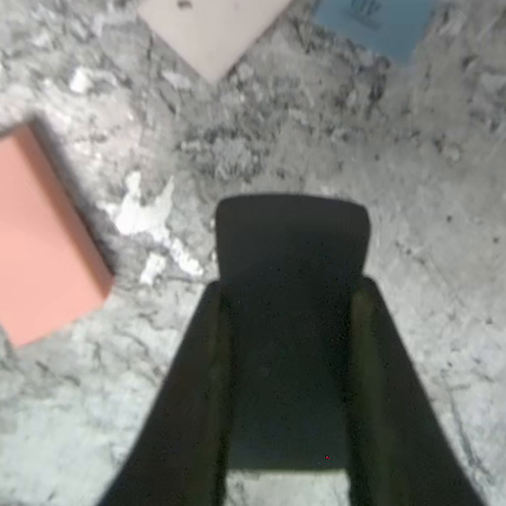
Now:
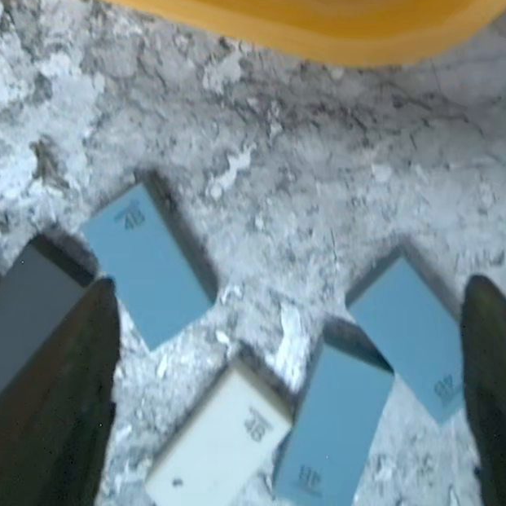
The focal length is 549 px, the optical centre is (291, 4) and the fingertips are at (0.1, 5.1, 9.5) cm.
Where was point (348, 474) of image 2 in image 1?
[418, 2]
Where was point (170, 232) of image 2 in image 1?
out of view
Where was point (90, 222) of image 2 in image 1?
out of view
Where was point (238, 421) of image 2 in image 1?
out of view
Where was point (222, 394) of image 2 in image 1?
out of view
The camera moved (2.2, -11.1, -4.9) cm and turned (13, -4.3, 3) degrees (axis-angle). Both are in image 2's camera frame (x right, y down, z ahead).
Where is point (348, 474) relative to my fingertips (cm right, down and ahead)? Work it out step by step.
Match in image 1: (418, 2)
Lens distortion: small, but non-square pixels can throw off triangulation
Depth ≈ 17.3 cm
Right of the camera ≈ 1.8 cm
Down from the camera ≈ 13.9 cm
From the fingertips = (right, down, depth) − fingertips = (1.8, 13.9, 17.3) − (0.1, 5.1, 9.5) = (1.7, 8.8, 7.8) cm
If I closed now, would that point be between the fingertips? no
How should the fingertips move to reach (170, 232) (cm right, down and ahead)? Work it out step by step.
Match in image 1: out of view, so can't triangulate
Depth ≈ 18.1 cm
Right of the camera ≈ -4.0 cm
Down from the camera ≈ 7.0 cm
From the fingertips = (right, down, depth) − fingertips = (-4.0, 7.0, 18.1) − (0.1, 5.1, 9.5) = (-4.1, 1.9, 8.6) cm
If I closed now, would that point be between the fingertips? no
